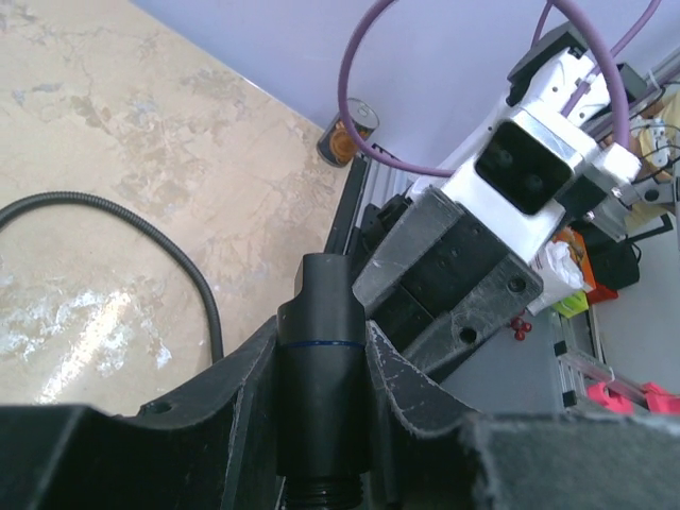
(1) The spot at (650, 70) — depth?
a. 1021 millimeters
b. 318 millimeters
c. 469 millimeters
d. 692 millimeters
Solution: d
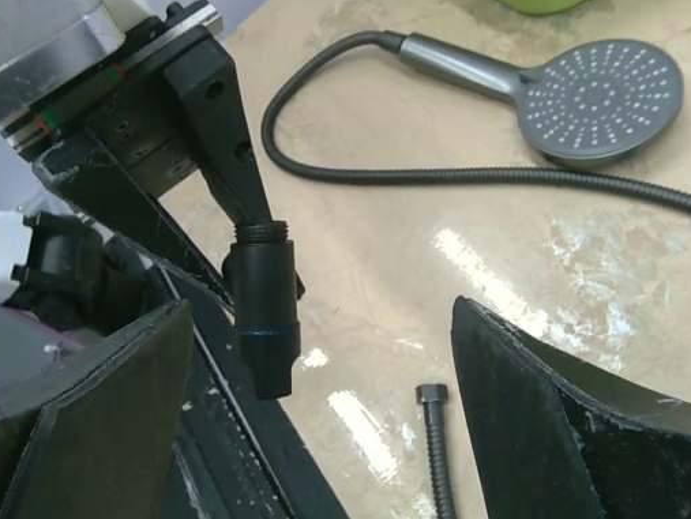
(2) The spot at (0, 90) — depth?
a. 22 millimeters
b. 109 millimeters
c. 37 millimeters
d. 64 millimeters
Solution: b
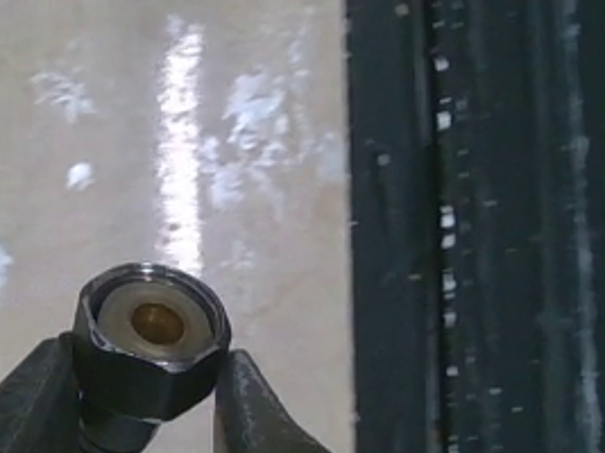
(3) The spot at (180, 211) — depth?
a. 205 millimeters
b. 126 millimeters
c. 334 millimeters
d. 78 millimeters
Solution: c
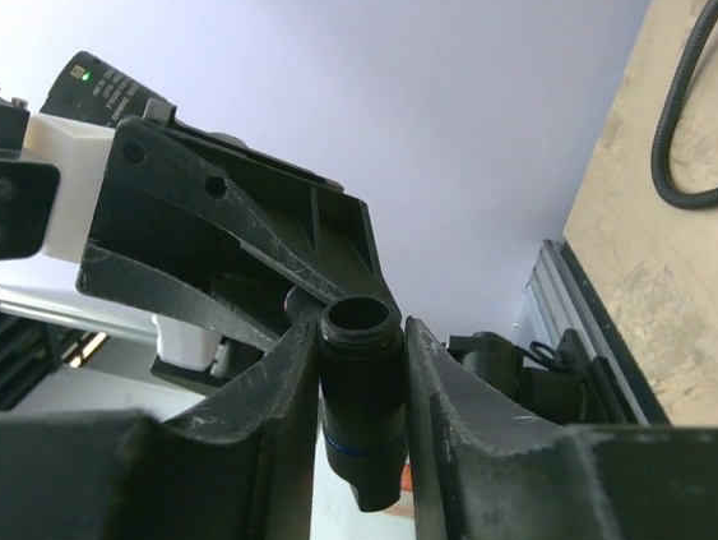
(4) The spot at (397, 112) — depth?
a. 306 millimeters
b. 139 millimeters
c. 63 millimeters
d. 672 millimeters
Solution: d
